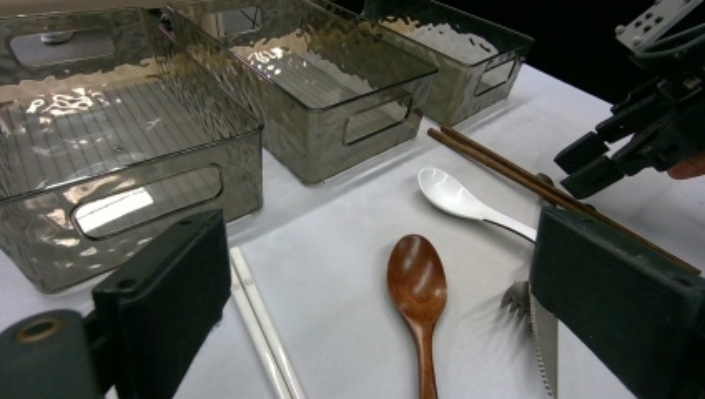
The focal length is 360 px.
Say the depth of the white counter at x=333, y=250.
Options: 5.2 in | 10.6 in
10.6 in
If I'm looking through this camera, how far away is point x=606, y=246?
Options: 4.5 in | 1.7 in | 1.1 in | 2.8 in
2.8 in
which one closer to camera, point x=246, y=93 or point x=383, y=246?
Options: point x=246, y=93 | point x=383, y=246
point x=383, y=246
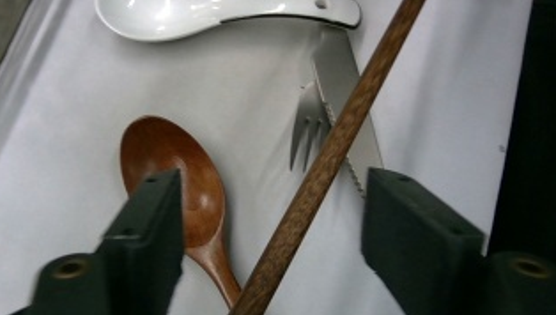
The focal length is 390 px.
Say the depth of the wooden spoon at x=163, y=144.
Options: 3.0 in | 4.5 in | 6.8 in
6.8 in
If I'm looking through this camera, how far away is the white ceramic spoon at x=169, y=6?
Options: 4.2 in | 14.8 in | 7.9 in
7.9 in
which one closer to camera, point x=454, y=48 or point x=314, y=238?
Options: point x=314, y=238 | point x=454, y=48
point x=314, y=238
